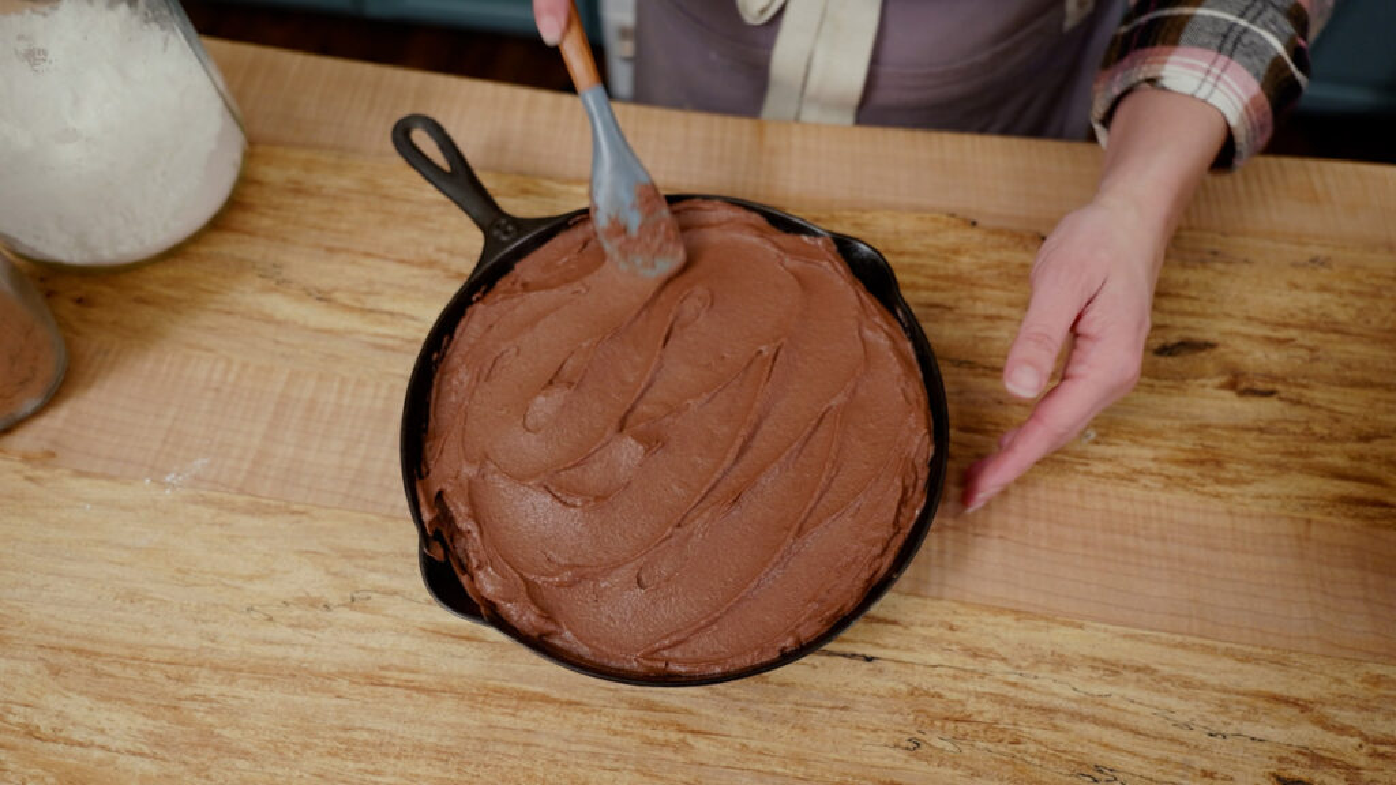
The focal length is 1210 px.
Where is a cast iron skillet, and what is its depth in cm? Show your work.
Position in the image: (498, 266)
Opposite edges: (393, 145), (924, 534)
Size in pixels = sqrt((924 - 393)^2 + (534 - 145)^2) = 658 px
Physical size ≈ 34.5 cm
Depth = focal length * physical size / size in pixels = 1210 * 34.5 / 658 = 63.4 cm
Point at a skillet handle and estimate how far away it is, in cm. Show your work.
Position in the image: (454, 177)
Opposite edges: (400, 120), (513, 239)
Size in pixels = sqrt((513 - 400)^2 + (239 - 120)^2) = 164 px
Physical size ≈ 8.9 cm
Depth = focal length * physical size / size in pixels = 1210 * 8.9 / 164 = 65.7 cm
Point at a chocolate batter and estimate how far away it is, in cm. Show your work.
Position in the image: (678, 449)
Opposite edges: (417, 487), (924, 406)
Size in pixels = sqrt((924 - 417)^2 + (487 - 406)^2) = 513 px
Physical size ≈ 24.4 cm
Depth = focal length * physical size / size in pixels = 1210 * 24.4 / 513 = 57.6 cm
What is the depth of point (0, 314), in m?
0.592
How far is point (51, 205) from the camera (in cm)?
59.9
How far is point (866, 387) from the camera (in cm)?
58.9
